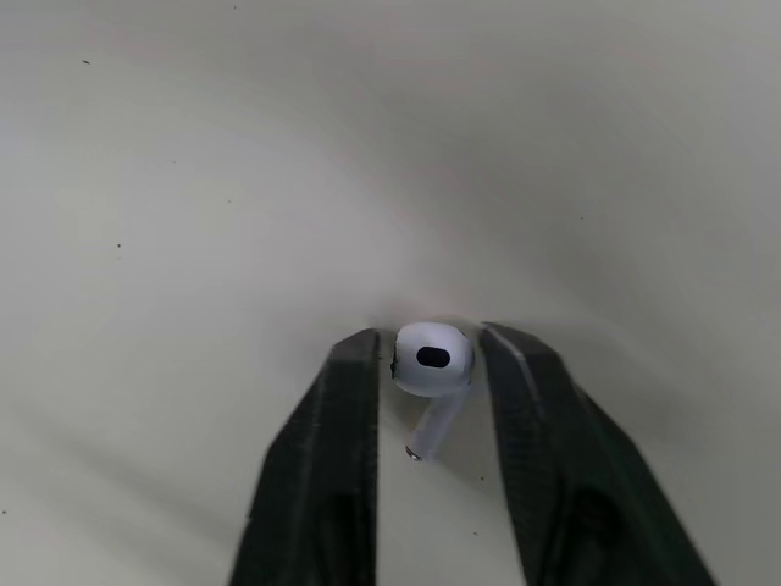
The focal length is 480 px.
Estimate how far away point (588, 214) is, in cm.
9.8
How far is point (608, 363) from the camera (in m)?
0.10
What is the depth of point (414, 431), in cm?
10.7
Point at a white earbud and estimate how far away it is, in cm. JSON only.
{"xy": [435, 354], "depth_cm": 9.7}
